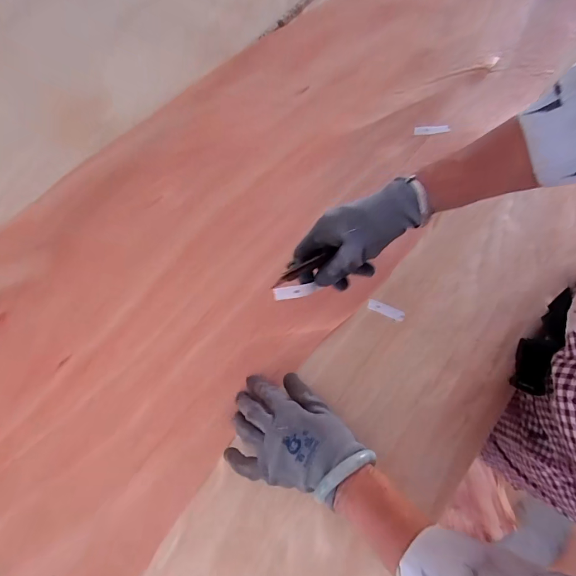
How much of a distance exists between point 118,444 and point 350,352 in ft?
0.997

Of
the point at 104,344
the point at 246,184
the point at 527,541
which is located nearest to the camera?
the point at 104,344

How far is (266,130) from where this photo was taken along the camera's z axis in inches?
21.23

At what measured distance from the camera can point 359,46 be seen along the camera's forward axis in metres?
0.572

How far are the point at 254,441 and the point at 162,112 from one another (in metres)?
0.508

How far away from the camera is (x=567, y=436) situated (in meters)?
0.270

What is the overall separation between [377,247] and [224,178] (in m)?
0.284

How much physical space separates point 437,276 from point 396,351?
112 mm

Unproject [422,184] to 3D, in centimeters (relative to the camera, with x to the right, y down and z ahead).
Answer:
(12.2, -9.3, 31.3)

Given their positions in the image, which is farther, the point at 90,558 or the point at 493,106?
the point at 493,106

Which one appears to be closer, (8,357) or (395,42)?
(8,357)

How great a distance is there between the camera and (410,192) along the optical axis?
0.316 m

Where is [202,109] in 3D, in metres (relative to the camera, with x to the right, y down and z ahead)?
(-0.133, -0.281, 0.552)

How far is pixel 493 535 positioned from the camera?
1.000m

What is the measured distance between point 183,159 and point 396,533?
0.530 metres

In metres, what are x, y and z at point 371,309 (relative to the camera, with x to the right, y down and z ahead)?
(0.107, 0.028, 0.445)

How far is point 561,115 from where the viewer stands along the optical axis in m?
0.284

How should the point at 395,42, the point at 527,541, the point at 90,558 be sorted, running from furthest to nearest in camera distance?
the point at 527,541 > the point at 395,42 > the point at 90,558

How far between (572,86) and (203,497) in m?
0.537

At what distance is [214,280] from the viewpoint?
1.613ft

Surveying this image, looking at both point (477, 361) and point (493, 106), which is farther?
point (493, 106)

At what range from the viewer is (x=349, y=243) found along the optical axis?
33.4cm

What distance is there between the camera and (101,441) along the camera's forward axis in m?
0.426
